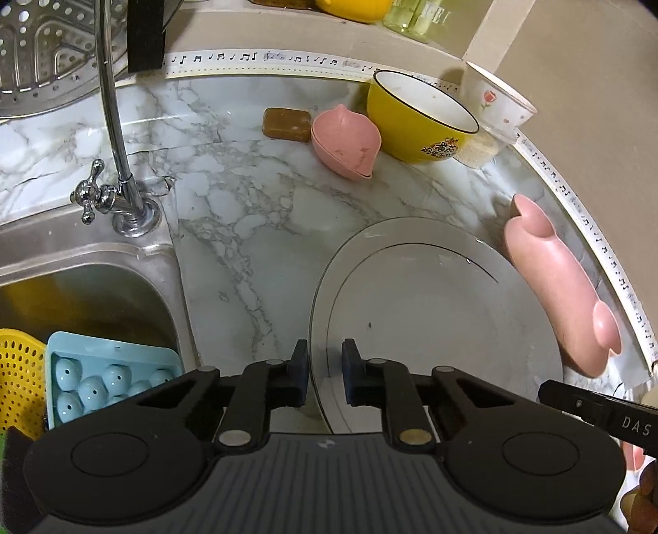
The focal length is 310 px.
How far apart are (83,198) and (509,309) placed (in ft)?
1.05

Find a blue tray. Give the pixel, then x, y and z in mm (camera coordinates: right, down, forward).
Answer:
(103,374), at (-198, 89, 213)

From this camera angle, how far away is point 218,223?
217mm

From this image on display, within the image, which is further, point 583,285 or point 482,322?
point 583,285

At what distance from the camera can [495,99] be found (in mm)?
283

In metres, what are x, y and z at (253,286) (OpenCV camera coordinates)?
(-0.047, 0.008, 0.198)

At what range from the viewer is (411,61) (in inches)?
12.68

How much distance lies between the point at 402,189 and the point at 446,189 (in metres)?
0.07

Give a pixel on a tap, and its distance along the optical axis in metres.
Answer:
(119, 164), 0.168 metres

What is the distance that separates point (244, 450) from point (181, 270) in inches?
6.38

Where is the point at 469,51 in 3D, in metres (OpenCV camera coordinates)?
(0.209, -0.323, 0.323)

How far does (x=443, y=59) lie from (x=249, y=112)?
27.6 centimetres

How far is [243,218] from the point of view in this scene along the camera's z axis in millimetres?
226

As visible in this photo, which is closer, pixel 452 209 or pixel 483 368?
pixel 483 368

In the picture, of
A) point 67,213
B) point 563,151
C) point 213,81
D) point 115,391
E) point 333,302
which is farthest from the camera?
point 563,151

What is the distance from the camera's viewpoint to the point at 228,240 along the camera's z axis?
0.695ft

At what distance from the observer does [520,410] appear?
2.46 inches

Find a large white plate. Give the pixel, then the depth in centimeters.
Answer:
[436, 316], 19.1 centimeters

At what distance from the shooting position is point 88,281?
199mm

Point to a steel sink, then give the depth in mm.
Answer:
(82, 288), 200 mm

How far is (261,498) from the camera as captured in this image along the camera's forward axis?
42mm

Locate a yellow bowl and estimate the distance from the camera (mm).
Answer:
(420, 119), 256 mm

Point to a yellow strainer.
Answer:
(19, 370)
